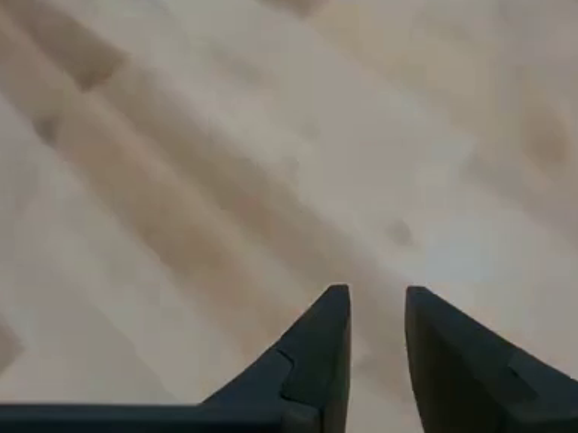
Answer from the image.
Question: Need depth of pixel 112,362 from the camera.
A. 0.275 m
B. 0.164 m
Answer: A

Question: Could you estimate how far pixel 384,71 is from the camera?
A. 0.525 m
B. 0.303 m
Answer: B

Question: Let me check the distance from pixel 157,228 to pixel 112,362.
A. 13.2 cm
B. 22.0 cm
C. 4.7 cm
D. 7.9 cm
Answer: D

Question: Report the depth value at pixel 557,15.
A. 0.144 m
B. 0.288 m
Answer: B

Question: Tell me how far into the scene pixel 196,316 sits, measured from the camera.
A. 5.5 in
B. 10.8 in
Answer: B

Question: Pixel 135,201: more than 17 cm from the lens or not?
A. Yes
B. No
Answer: A

